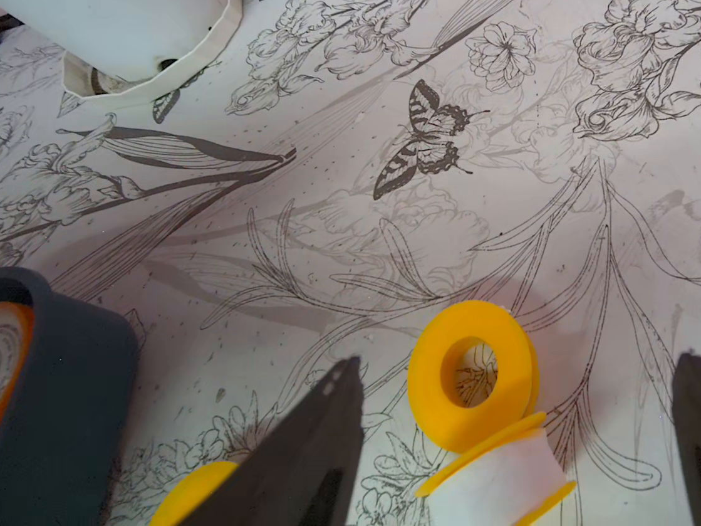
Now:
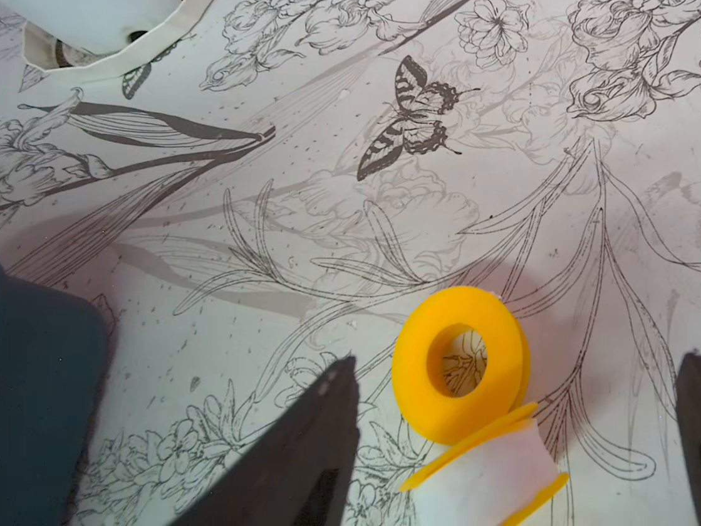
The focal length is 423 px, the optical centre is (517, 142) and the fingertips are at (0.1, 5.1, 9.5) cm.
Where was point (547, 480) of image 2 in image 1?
[556, 486]
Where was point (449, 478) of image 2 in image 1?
[462, 483]
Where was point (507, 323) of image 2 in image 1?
[516, 335]
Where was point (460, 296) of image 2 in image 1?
[472, 310]
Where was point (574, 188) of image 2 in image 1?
[581, 206]
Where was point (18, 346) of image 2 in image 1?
[61, 357]
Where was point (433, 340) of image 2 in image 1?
[446, 352]
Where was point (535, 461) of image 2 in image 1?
[545, 468]
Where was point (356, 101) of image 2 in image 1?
[372, 124]
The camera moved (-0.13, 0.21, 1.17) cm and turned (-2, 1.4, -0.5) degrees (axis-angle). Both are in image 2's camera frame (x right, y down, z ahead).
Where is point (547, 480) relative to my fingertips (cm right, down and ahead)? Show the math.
Match in image 1: (556, 486)
Lens distortion: small, but non-square pixels can throw off triangulation
Estimated depth ≈ 14.3 cm
Right of the camera ≈ 1.0 cm
Down from the camera ≈ 10.7 cm
From the fingertips = (right, down, depth) − fingertips = (1.0, 10.7, 14.3) − (0.1, 5.1, 9.5) = (0.9, 5.6, 4.8) cm
Would closing now pinch that exact spot? no
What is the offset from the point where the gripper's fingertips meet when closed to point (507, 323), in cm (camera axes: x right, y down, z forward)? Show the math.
Match in image 1: (516, 335)
Lens distortion: small
Without the rotation = (516, 335) rotated by (2, -1.4, 0.5) degrees = (504, 317)
Shift in y = 317 − 323 = -6 px, too small to triangulate
Estimated depth ≈ 18.7 cm
Right of the camera ≈ -0.5 cm
Down from the camera ≈ 7.4 cm
From the fingertips = (right, down, depth) − fingertips = (-0.5, 7.4, 18.7) − (0.1, 5.1, 9.5) = (-0.6, 2.3, 9.2) cm
Would closing now pinch that exact spot? no
